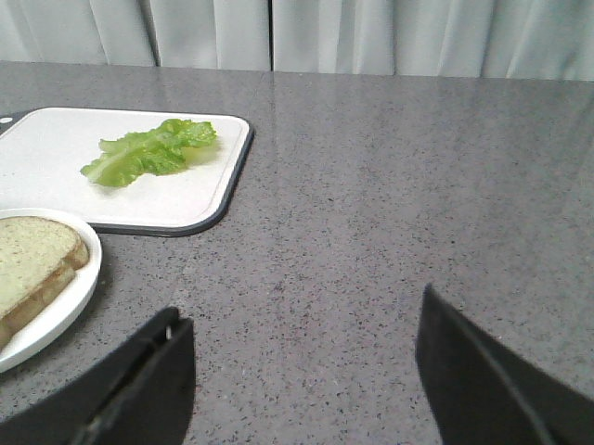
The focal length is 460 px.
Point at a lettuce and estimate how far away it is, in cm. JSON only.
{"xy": [158, 150], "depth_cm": 51.2}
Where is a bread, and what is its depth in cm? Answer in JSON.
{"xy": [42, 250], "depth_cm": 38.1}
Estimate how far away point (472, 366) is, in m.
0.084
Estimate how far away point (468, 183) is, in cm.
50.1
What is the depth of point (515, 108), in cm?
65.4
